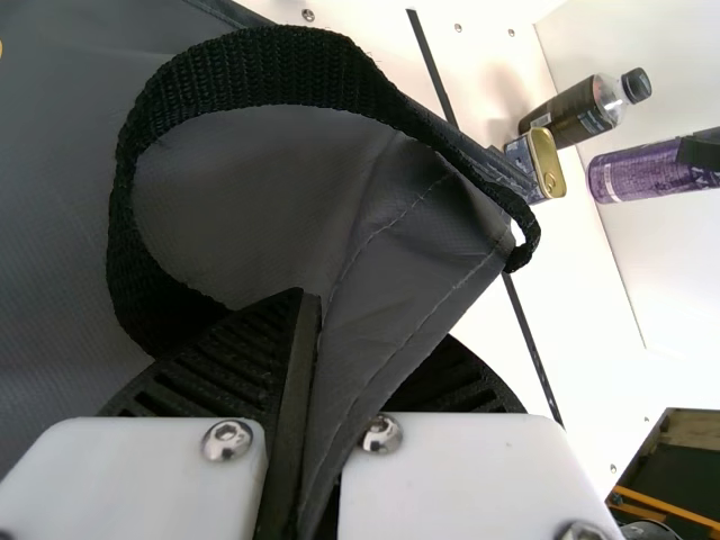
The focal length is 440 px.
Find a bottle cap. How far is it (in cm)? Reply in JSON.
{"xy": [636, 81], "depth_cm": 54.0}
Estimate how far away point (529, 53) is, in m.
0.73
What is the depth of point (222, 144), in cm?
29.0
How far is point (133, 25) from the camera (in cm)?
29.8
